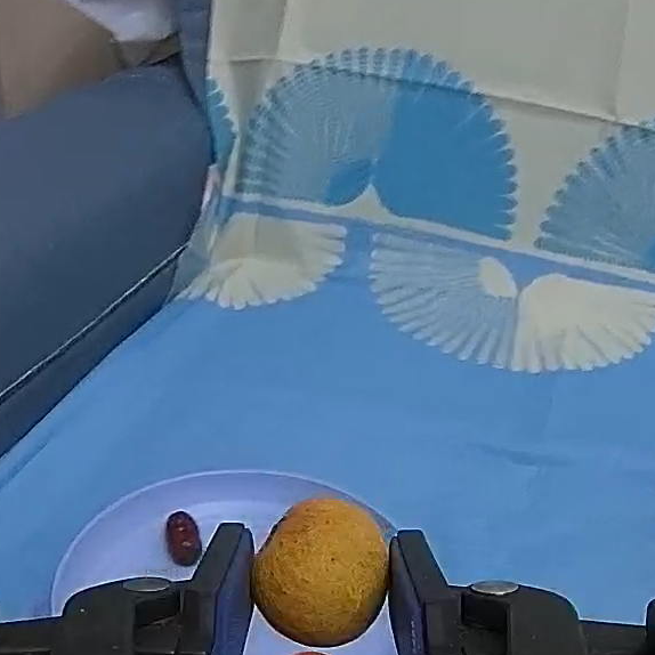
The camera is 366 millimeters above the bed.
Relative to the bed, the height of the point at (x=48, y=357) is 46 millimeters.
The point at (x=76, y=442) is 16 millimeters above the bed.
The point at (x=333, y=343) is 0 millimeters above the bed.
